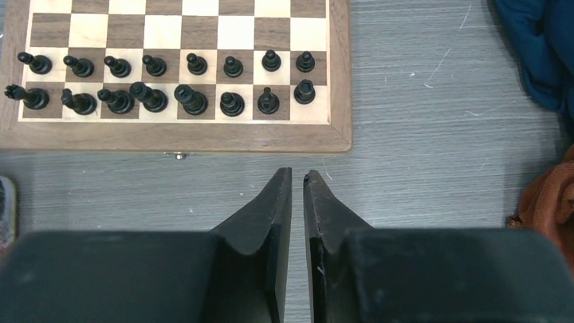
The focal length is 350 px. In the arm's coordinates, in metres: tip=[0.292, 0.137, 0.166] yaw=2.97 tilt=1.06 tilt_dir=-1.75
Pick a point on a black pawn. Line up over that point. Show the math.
Black pawn: pixel (37, 61)
Going straight down, the gripper lands at: (293, 188)
Error right in the image ~ -0.203 m
Error up in the image ~ 0.097 m
Image right, in the arm's axes = (cos(yaw), sin(yaw)) = (cos(2.97), sin(2.97)) = (-0.985, 0.171)
Image up, in the arm's axes = (-sin(yaw), cos(yaw)) = (-0.171, -0.985)
Move = error right * image right + error up * image up = -0.203 * (-0.985, 0.171) + 0.097 * (-0.171, -0.985) = (0.183, -0.130) m
Target = tip + move = (0.292, 0.137) + (0.183, -0.130) = (0.475, 0.007) m
Distance to move = sqrt(0.183**2 + (-0.130)**2) = 0.224 m
Lined up already (within 0.02 m)? 0.224 >= 0.02, so no
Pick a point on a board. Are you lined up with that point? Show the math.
Board: pixel (216, 19)
Going straight down, the gripper lands at: (293, 188)
Error right in the image ~ -0.067 m
Error up in the image ~ 0.140 m
Image right, in the arm's axes = (cos(yaw), sin(yaw)) = (cos(2.97), sin(2.97)) = (-0.985, 0.171)
Image up, in the arm's axes = (-sin(yaw), cos(yaw)) = (-0.171, -0.985)
Move = error right * image right + error up * image up = -0.067 * (-0.985, 0.171) + 0.140 * (-0.171, -0.985) = (0.042, -0.149) m
Target = tip + move = (0.292, 0.137) + (0.042, -0.149) = (0.334, -0.012) m
Distance to move = sqrt(0.042**2 + (-0.149)**2) = 0.155 m
Lined up (within 0.02 m)? 0.155 >= 0.02, so no
